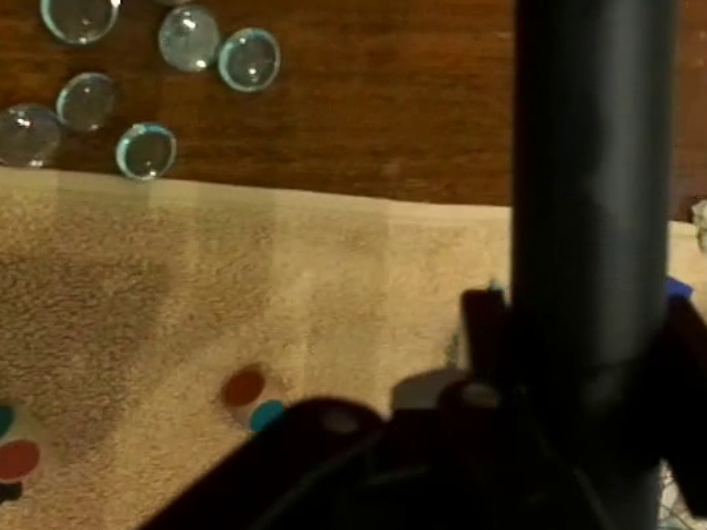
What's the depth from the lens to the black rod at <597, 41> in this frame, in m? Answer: approximately 0.135 m
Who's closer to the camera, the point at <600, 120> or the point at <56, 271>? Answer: the point at <600, 120>
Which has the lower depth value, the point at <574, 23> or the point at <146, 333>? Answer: the point at <574, 23>
